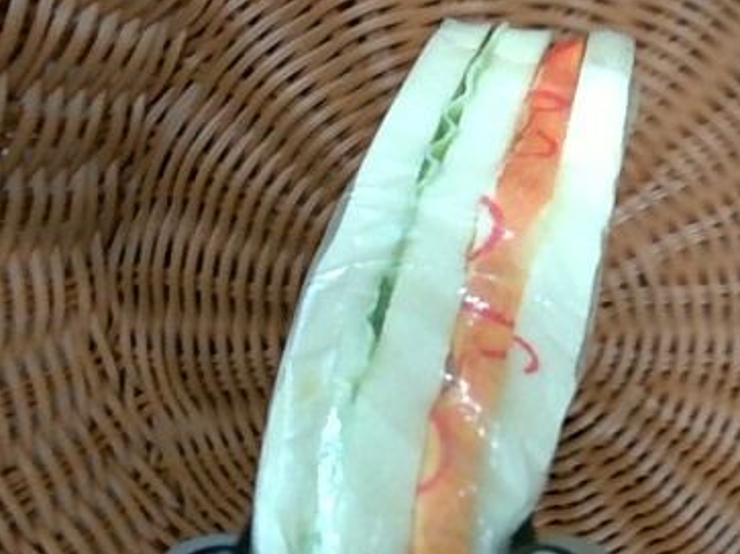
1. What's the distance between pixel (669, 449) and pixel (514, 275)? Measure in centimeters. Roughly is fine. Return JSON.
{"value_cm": 10}
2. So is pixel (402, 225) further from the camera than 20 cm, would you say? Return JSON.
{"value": false}
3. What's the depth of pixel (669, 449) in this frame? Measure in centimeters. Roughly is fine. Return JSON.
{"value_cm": 21}
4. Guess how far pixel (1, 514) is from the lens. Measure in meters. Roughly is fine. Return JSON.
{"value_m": 0.21}
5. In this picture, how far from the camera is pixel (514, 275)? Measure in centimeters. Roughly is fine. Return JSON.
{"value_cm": 15}
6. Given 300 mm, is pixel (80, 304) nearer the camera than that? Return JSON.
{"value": true}
